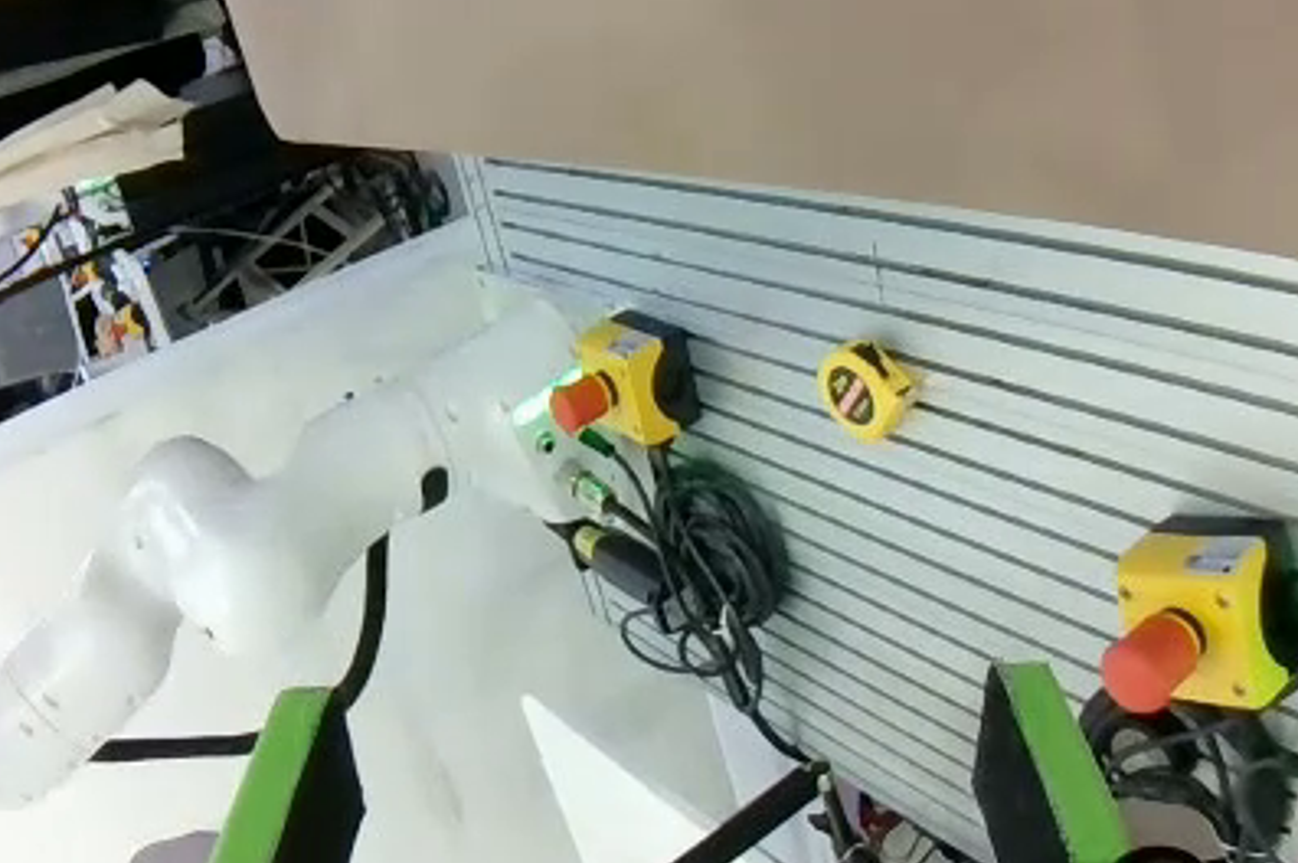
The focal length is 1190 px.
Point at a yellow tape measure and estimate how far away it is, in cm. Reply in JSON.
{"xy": [868, 390], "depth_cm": 71.2}
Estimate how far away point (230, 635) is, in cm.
84.2
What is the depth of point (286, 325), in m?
2.04
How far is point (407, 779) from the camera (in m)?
1.67
